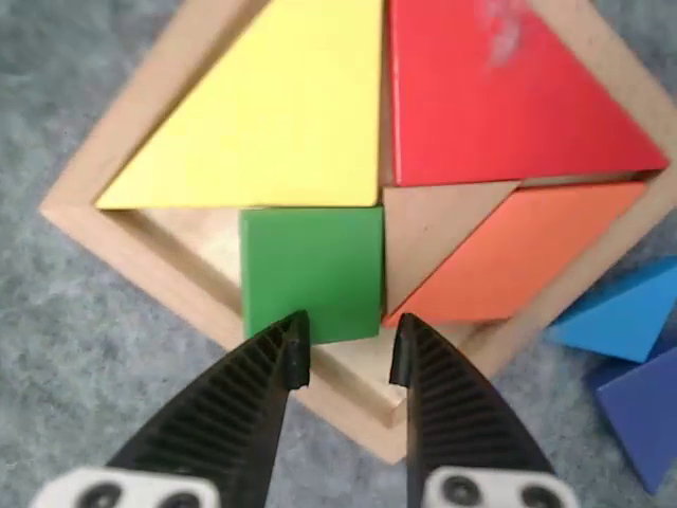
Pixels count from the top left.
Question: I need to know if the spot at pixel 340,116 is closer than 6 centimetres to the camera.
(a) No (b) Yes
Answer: a

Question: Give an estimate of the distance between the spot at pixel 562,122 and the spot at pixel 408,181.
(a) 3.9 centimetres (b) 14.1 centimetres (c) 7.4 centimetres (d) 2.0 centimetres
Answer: a

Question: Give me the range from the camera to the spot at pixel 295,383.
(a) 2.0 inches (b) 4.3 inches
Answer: b

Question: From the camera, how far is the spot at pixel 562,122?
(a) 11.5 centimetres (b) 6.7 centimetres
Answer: a

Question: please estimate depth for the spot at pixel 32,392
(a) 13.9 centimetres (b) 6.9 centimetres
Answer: a

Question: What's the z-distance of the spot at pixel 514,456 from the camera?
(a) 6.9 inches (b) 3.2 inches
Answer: b

